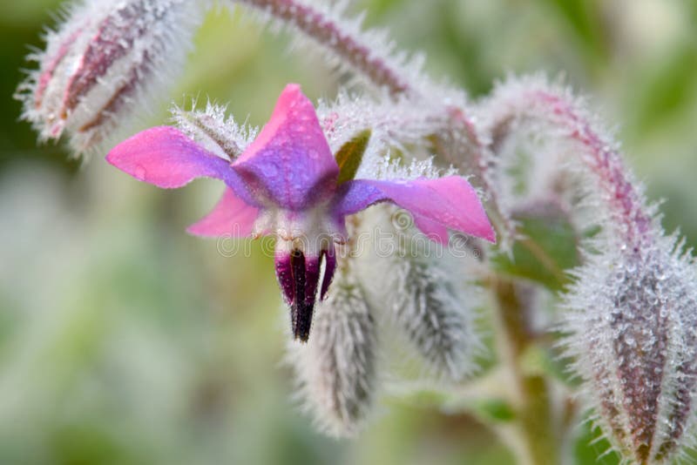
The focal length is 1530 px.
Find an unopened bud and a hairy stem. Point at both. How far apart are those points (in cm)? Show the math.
Unopened bud: at (339, 360), depth ≈ 11.9 cm
Hairy stem: at (587, 154), depth ≈ 11.6 cm
Offset across the image ≈ 2.5 cm
Depth offset = 11.9 - 11.6 = 0.3 cm
Total distance = sqrt(offset across the image^2 + depth offset^2) = sqrt(2.5^2 + 0.3^2) = 2.5 cm
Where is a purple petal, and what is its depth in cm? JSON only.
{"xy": [422, 204], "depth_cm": 9.6}
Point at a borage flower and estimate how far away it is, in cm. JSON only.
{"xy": [294, 194], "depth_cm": 10.0}
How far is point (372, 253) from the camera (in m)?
0.117
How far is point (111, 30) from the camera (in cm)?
11.7
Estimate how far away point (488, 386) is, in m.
0.136
